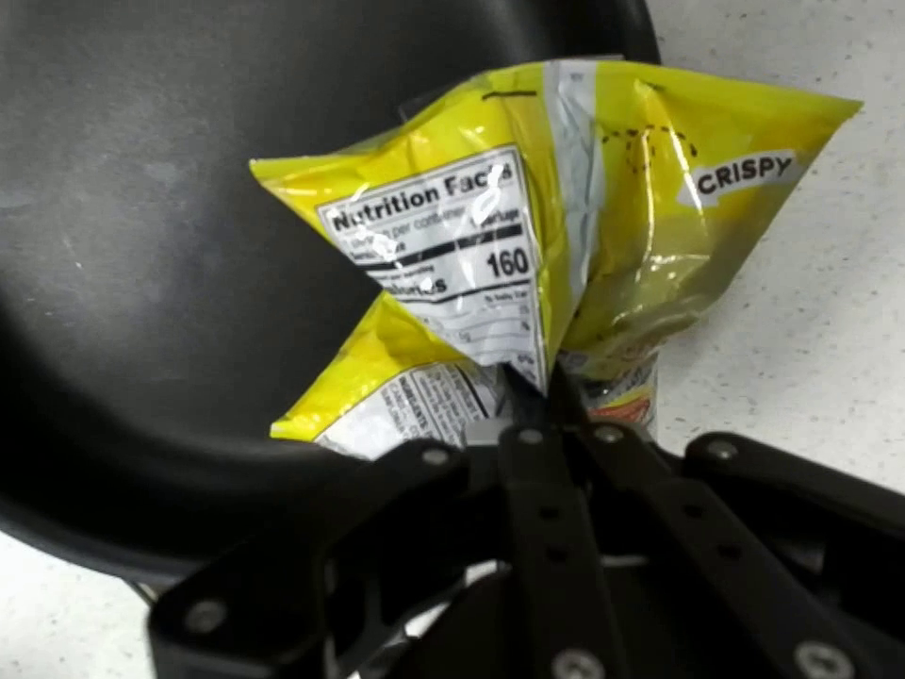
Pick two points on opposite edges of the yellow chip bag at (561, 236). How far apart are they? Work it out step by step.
Real span: about 7.0 cm
Edge pixels: (538, 63), (580, 377)
Span in pixels = sqrt((580 - 538)^2 + (377 - 63)^2) = 317 px
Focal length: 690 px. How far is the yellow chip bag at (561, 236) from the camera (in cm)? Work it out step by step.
Distance from the camera = focal length * real span / span in pixels = 690 * 7.0 / 317 = 15.2 cm
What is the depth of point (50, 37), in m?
0.247
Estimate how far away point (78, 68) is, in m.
0.250
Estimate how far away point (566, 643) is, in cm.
7.1
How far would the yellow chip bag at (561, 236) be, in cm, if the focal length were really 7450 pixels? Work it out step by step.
Distance from the camera = focal length * real span / span in pixels = 7450 * 7.0 / 317 = 164.5 cm
